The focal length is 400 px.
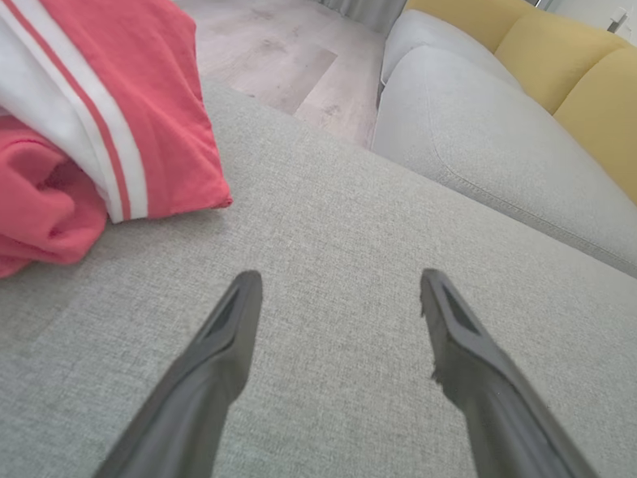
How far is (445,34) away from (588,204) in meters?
1.421

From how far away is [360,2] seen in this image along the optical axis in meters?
3.229

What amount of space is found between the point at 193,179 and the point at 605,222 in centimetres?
67.9

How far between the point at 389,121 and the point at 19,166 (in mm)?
951

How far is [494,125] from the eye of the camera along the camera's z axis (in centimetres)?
76.0

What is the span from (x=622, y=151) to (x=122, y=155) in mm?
1255

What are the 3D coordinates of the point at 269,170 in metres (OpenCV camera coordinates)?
(-0.034, -0.047, 0.282)

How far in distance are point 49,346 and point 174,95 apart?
125 mm

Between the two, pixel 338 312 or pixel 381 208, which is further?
pixel 381 208

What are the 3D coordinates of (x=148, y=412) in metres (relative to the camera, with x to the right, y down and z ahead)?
(-0.028, 0.029, 0.065)

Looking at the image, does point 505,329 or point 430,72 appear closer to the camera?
point 505,329

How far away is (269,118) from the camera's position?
365 mm

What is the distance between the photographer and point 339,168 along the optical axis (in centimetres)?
32.8

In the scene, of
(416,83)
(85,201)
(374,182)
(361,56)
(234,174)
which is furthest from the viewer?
(361,56)

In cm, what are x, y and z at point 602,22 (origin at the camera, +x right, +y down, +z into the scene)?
(147.4, -113.0, 196.7)

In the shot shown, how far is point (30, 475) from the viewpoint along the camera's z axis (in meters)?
0.118

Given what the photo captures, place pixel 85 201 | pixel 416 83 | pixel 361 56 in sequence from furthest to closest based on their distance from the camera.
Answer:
pixel 361 56, pixel 416 83, pixel 85 201

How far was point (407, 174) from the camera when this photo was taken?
15.76 inches

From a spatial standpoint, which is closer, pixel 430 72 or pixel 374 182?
pixel 374 182

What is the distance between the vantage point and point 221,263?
19.9cm

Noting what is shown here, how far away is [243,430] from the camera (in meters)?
0.147

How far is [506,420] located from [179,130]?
18.0 centimetres

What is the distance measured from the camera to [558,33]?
168.5cm
